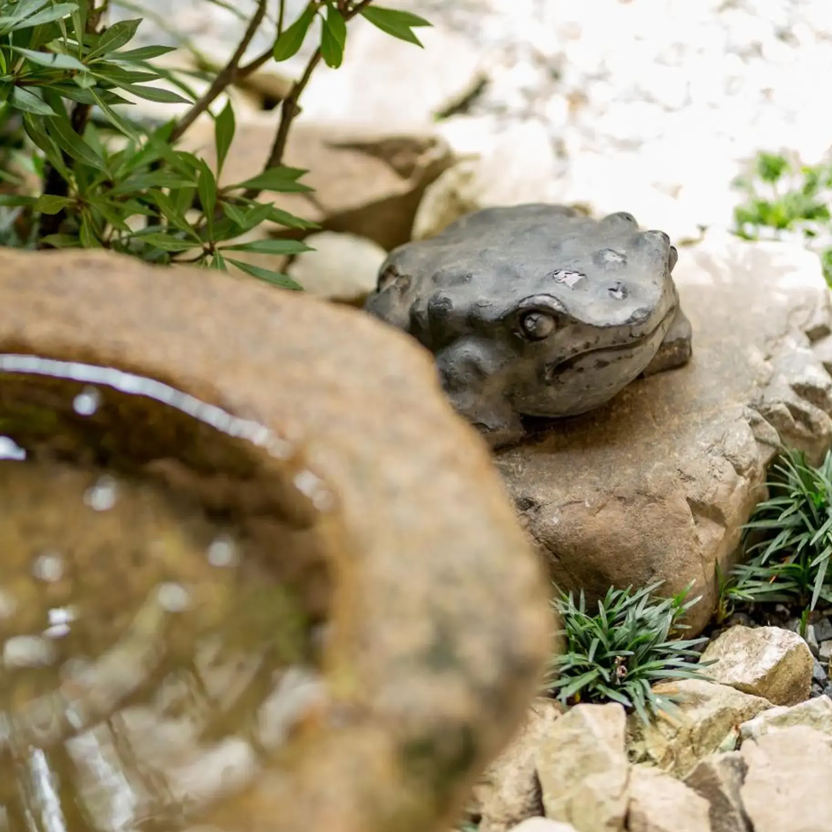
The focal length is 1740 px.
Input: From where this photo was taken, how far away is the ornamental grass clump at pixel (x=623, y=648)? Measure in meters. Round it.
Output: Approximately 0.98 m.
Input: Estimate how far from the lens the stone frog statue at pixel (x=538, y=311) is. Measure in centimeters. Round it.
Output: About 96 cm from the camera.
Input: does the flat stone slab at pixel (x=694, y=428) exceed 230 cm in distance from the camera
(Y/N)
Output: N.
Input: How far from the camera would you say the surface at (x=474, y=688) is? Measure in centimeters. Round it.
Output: Depth: 66 cm.
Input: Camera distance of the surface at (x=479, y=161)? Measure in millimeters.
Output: Close to 1318 mm.
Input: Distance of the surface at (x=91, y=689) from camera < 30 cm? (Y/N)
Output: N.
